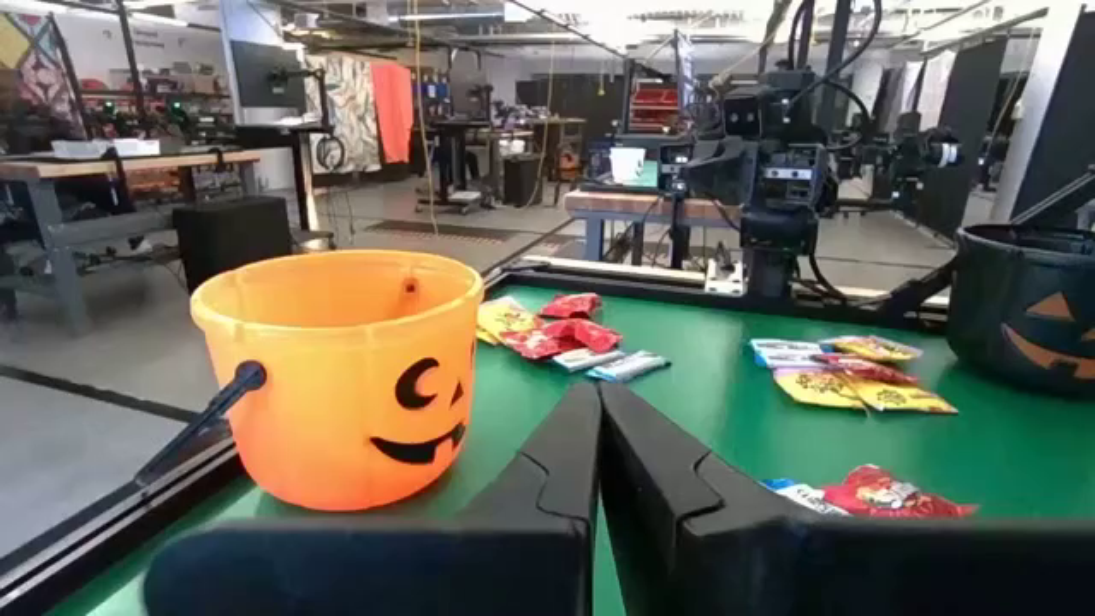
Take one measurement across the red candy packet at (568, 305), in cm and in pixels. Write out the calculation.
Actual span ≈ 6.7 cm
Opposite edges: (546, 305), (599, 305)
Span in the image = 599 - 546 = 53 px
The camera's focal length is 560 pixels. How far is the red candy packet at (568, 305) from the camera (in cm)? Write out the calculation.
Depth = focal length × actual span / span in the image = 560 × 6.7 / 53 = 70.8 cm
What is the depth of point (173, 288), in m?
3.592
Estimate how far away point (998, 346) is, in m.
0.516
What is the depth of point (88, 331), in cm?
288.8
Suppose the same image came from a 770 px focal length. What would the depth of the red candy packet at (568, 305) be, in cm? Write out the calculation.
Depth = focal length × actual span / span in the image = 770 × 6.7 / 53 = 97.3 cm
